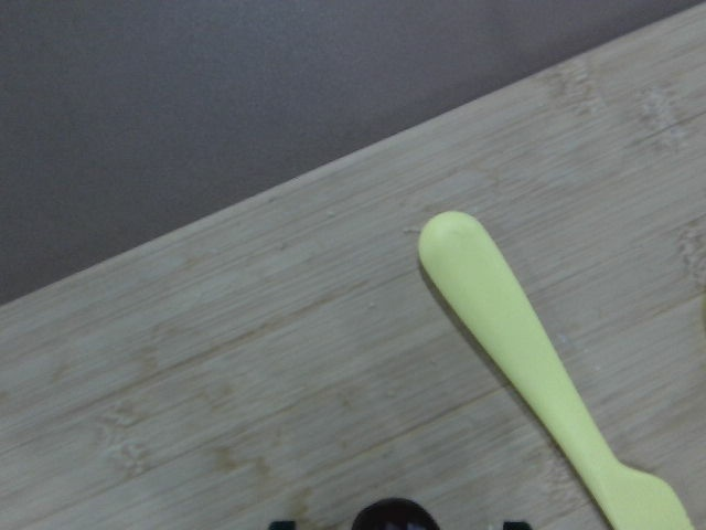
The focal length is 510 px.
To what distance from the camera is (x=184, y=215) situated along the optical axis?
0.563 ft

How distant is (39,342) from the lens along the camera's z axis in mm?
152

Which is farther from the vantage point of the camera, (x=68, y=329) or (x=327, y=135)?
(x=327, y=135)

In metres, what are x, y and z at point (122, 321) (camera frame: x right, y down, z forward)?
(-0.070, 0.018, 0.153)

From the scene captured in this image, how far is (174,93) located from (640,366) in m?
0.177

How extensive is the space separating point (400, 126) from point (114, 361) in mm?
119

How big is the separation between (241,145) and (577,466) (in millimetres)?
149

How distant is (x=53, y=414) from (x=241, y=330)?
6.0cm

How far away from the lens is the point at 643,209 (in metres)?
0.164

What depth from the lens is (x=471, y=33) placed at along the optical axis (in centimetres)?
17.8

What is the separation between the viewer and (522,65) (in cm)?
17.9

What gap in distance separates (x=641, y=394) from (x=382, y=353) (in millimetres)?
84

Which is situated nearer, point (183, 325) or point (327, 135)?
point (183, 325)

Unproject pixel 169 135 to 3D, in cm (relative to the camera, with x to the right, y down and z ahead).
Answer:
(-6.2, -4.3, 17.2)

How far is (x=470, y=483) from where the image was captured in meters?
0.158

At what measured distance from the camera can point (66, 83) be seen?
0.559 feet

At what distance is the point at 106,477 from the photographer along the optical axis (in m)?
0.151

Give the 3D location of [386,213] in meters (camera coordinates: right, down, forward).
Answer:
(0.010, -0.015, 0.159)

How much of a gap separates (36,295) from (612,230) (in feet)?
0.586

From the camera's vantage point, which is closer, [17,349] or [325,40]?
[17,349]

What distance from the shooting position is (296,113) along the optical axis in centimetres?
17.4
